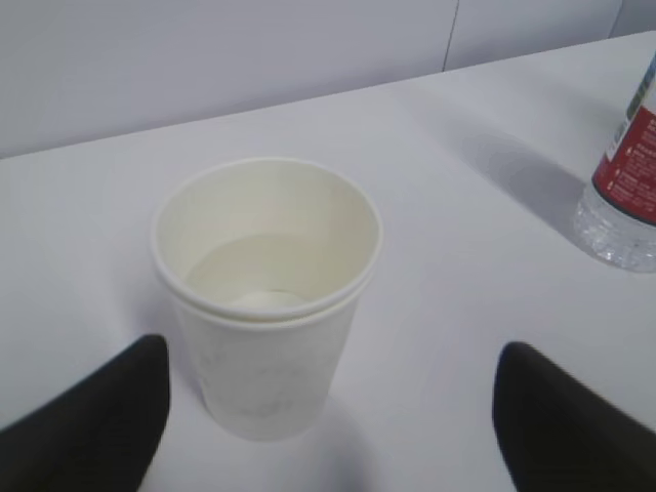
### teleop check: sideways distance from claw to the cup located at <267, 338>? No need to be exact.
left: 0.02 m

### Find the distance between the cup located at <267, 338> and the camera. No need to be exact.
about 0.13 m

